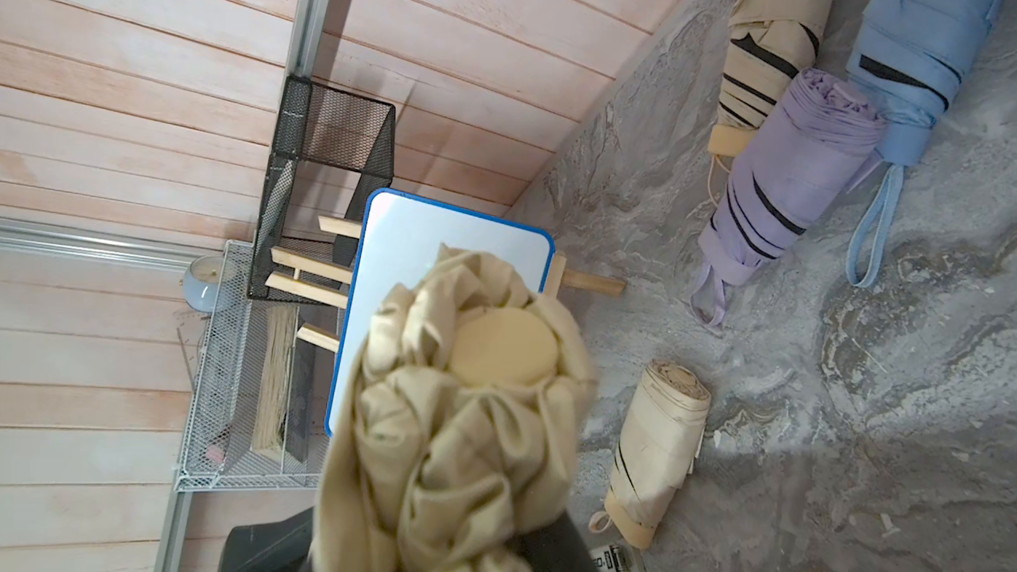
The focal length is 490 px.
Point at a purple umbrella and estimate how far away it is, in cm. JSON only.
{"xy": [822, 130], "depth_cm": 31.2}
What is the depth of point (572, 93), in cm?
65.8
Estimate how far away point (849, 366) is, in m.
0.335
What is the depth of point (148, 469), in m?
0.747
